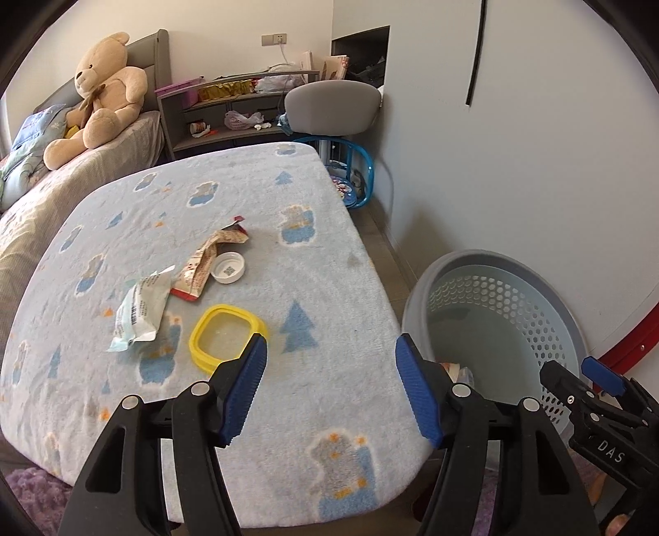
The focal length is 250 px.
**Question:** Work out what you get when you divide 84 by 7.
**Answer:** It is 12.

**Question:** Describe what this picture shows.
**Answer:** Black gripper fingers with blue pads reach toward a cloth-covered surface holding a few small items, with a perforated grey basket to the right and a bed and shelves in the background.

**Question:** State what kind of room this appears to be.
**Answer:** It appears to be a bedroom.

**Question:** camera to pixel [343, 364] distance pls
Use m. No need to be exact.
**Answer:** Roughly 0.21 metres

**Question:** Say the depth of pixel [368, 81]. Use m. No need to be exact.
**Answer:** Roughly 1.08 metres

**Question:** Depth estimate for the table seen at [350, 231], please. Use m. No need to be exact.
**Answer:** Roughly 0.33 metres

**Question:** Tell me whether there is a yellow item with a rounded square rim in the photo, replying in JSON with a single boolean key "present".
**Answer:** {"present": true}

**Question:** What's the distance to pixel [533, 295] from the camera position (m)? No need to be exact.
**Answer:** Roughly 0.28 metres

